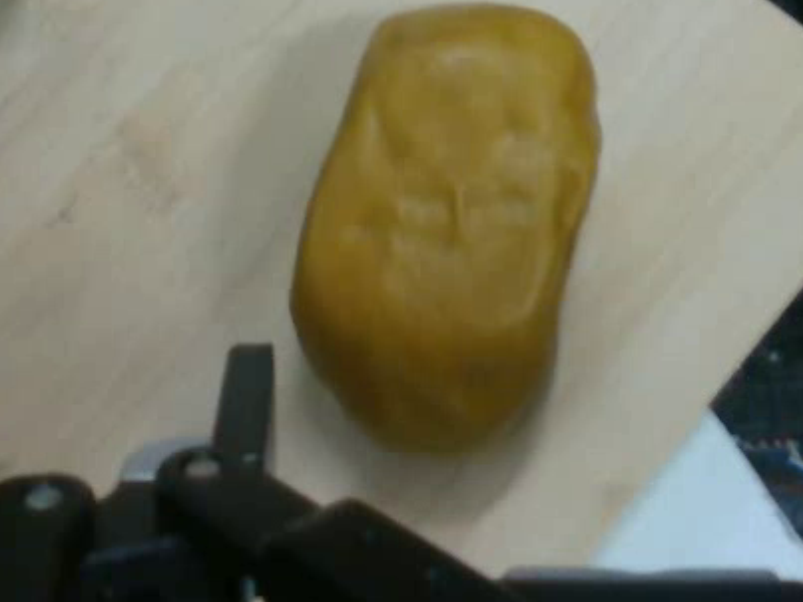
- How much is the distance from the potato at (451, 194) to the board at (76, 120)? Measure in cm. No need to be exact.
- 10 centimeters.
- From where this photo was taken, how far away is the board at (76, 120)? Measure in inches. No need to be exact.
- 11 inches.
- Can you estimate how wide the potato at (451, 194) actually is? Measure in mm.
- 51 millimeters.
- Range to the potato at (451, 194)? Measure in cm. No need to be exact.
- 23 centimeters.
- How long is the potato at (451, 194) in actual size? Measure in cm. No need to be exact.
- 9 centimeters.
